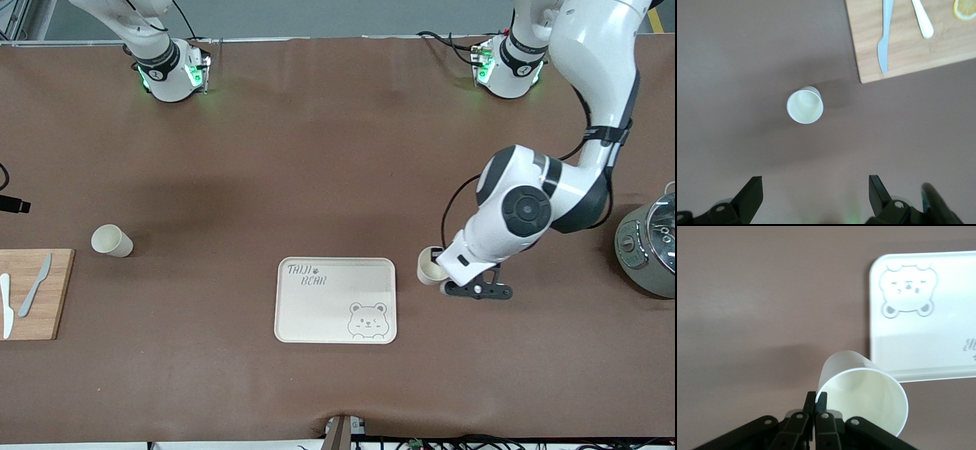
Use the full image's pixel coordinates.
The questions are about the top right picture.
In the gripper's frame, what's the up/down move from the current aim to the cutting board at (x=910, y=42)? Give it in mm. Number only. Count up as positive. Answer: 188
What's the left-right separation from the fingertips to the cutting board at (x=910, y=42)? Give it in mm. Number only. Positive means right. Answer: 199
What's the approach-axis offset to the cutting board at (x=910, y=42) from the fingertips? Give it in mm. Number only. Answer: 257
